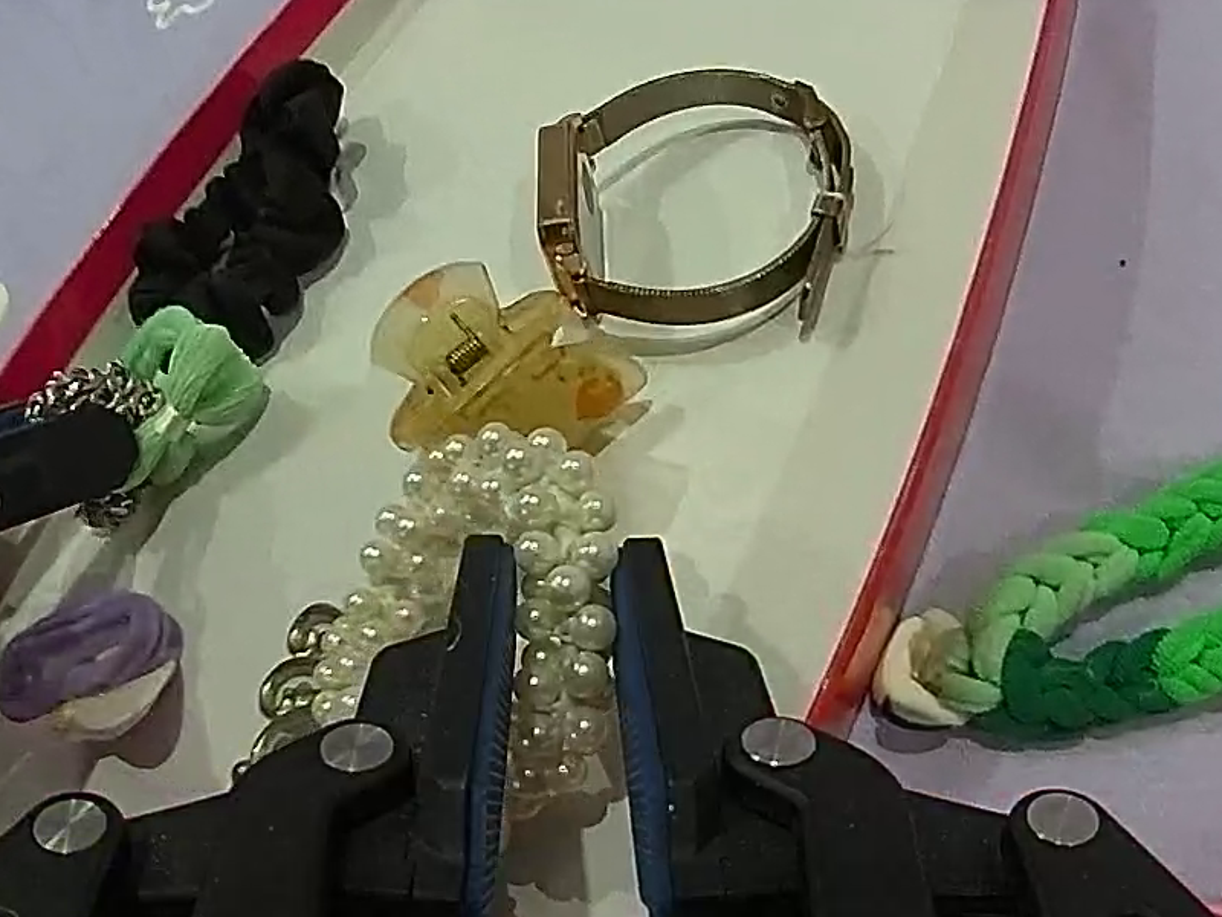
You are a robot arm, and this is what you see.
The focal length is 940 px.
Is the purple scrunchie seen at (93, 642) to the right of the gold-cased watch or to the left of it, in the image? left
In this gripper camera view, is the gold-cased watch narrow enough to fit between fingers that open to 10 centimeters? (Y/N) Y
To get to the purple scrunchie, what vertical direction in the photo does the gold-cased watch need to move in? down
